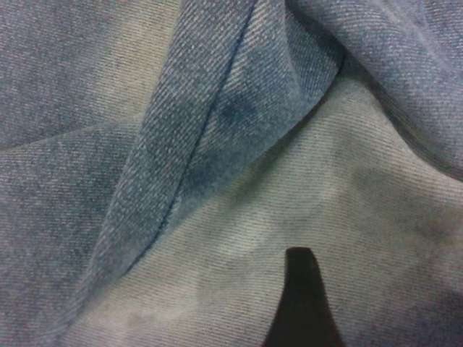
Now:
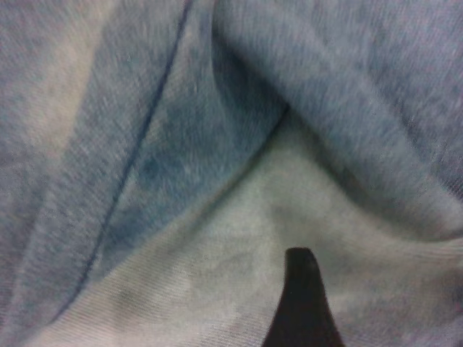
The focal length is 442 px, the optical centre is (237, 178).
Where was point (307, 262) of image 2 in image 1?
on the gripper
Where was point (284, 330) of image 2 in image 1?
on the gripper
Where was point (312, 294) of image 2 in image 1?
on the gripper
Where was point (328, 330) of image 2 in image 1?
on the gripper
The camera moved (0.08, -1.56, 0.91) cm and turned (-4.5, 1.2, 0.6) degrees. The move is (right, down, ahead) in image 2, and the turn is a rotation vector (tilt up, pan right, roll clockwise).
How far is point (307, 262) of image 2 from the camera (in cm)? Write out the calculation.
In image 1: it moves with the camera, so can't triangulate
Depth by eye ≈ 11.5 cm
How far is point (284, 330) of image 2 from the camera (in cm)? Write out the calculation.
In image 1: it moves with the camera, so can't triangulate
Depth by eye ≈ 8.6 cm
